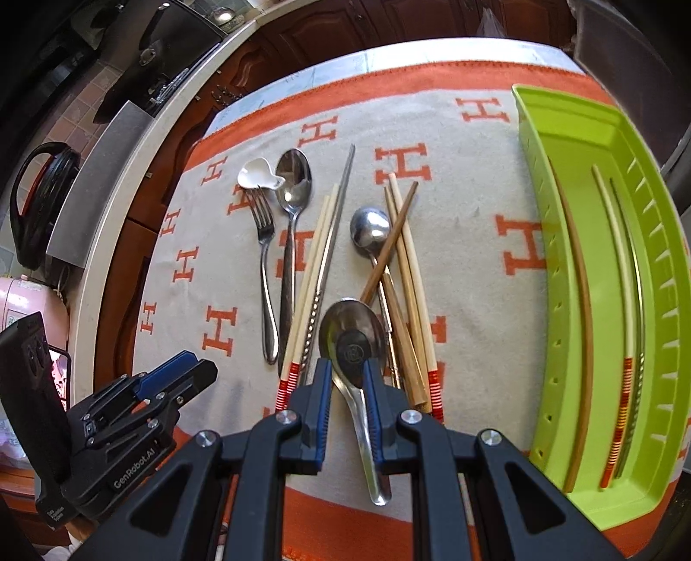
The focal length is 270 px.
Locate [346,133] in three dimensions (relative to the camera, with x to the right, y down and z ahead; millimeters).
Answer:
(0, -165, 229)

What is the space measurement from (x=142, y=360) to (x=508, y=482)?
0.41 metres

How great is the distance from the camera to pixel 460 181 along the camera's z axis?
6.77 inches

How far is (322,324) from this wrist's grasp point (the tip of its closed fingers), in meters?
0.04

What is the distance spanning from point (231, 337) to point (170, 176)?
0.41m

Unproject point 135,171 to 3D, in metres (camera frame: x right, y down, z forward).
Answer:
(-0.368, -0.219, 0.310)

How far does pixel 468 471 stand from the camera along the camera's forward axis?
0.204 ft

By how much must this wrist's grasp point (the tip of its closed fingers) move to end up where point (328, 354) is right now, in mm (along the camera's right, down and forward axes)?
(-12, -2, 26)

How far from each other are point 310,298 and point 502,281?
0.13 metres

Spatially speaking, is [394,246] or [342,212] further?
[342,212]

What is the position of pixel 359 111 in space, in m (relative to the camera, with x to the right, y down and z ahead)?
(0.014, -0.200, 0.232)

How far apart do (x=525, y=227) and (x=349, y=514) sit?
0.23 metres

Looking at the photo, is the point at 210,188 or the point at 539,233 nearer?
the point at 539,233

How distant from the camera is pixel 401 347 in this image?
5.94 inches

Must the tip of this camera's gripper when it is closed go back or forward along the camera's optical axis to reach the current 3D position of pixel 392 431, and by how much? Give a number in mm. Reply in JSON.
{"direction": "back", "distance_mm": 55}

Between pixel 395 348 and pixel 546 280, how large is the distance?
0.11 meters

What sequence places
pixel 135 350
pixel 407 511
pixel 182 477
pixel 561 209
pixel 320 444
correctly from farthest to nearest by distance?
pixel 135 350, pixel 407 511, pixel 561 209, pixel 320 444, pixel 182 477

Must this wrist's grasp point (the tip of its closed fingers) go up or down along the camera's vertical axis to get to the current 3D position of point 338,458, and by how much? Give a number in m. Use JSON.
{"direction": "down", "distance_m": 0.074}

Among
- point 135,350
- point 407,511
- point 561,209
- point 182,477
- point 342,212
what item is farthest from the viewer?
point 135,350

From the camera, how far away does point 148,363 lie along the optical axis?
273 mm

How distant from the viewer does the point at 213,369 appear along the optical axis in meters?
0.16

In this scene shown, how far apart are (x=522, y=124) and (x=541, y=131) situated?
4.0 cm

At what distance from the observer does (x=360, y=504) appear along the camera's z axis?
141mm

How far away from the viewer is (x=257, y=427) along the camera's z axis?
7.2 centimetres

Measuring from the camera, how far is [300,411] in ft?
0.27

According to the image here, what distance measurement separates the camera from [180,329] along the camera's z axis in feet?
0.83

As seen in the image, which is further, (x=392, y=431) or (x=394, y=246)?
(x=394, y=246)
